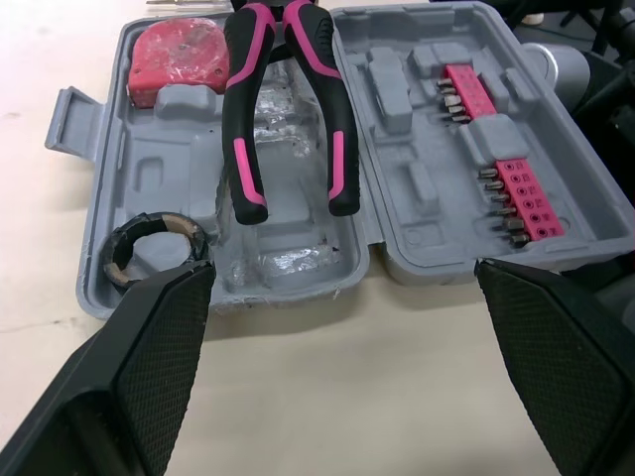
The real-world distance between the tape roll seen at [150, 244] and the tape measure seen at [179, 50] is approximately 0.13 metres.
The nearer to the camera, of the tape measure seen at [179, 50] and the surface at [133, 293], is the surface at [133, 293].
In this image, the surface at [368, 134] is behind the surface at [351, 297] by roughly 0.03 metres.
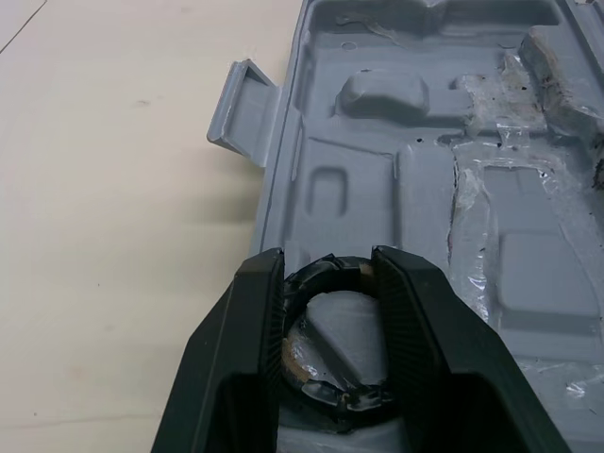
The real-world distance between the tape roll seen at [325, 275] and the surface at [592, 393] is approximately 0.07 metres.
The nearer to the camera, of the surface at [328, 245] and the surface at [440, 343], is the surface at [440, 343].
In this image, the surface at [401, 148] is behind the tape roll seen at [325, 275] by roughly 0.04 metres.
